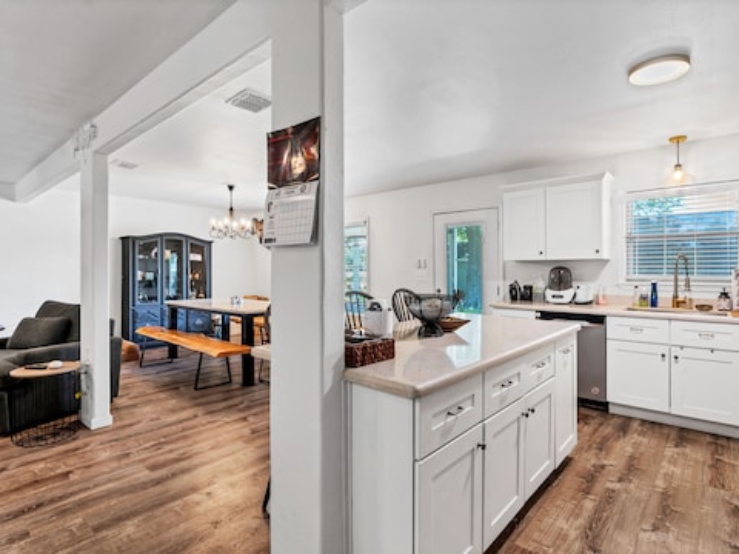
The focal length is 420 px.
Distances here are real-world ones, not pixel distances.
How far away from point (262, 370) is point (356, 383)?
12.9 feet

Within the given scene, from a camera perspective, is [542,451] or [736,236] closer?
[542,451]

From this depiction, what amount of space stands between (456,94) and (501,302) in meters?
2.45

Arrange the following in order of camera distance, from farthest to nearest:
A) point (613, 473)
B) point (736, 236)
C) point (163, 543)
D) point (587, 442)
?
point (736, 236) > point (587, 442) > point (613, 473) > point (163, 543)

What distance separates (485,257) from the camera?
5.10 meters

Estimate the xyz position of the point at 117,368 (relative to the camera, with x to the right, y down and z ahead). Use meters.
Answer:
(-2.27, 0.83, 3.90)

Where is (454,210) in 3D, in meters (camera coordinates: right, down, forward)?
(1.09, -0.85, 5.35)

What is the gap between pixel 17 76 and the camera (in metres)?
2.55

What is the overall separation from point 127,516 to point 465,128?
3.36 metres

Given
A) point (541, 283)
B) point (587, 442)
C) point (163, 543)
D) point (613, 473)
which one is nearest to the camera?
point (163, 543)

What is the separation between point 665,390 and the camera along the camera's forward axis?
3268 millimetres

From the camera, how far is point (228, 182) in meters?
5.49

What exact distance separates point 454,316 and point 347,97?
1667mm

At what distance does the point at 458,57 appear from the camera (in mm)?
2294

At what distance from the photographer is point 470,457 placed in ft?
5.29

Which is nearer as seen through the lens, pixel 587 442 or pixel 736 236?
pixel 587 442

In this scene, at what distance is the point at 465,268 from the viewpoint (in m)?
5.30

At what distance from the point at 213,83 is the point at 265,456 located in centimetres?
223

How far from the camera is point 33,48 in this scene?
7.31 ft

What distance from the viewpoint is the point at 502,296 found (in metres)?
4.94

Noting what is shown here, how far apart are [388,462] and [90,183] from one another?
124 inches

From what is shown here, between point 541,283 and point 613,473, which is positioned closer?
point 613,473

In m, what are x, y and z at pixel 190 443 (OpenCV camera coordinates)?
(-1.25, 1.17, 3.01)
